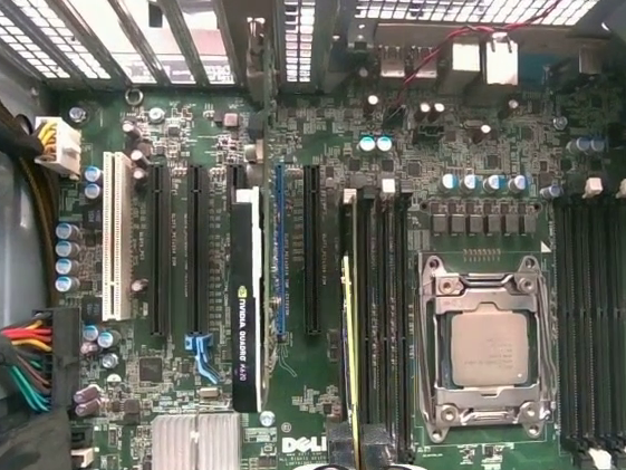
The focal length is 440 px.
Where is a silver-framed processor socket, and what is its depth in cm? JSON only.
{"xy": [483, 339], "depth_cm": 24.1}
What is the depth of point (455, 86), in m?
0.242
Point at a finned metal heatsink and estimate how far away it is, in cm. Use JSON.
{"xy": [191, 451], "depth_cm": 22.5}
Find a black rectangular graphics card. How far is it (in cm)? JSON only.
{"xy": [246, 301], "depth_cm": 17.1}
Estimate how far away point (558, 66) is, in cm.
24.7
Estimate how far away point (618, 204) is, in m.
0.246
